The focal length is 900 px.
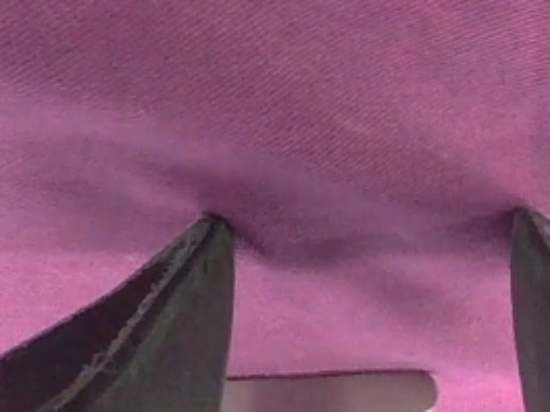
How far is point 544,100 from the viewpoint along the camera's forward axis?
4.90 inches

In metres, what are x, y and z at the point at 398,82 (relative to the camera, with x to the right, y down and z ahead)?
(0.017, -0.017, 0.124)

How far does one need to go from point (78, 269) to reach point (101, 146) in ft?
0.102

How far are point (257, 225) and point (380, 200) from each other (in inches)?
0.82

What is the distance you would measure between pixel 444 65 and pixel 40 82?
5.6cm

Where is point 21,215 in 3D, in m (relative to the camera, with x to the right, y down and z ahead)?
(-0.040, 0.001, 0.150)

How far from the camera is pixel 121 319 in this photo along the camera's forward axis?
3.97 inches

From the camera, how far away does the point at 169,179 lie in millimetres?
142

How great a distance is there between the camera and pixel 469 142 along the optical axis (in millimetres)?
132

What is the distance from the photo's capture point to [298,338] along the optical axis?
0.174 metres

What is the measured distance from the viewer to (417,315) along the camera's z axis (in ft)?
0.543

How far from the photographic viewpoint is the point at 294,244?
15.3 cm

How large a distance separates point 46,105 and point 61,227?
2.7cm

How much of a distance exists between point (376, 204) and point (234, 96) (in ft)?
0.101

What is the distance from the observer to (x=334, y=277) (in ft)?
0.521

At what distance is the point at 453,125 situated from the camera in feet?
0.425

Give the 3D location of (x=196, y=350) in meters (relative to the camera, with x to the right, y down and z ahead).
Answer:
(-0.009, 0.018, 0.118)
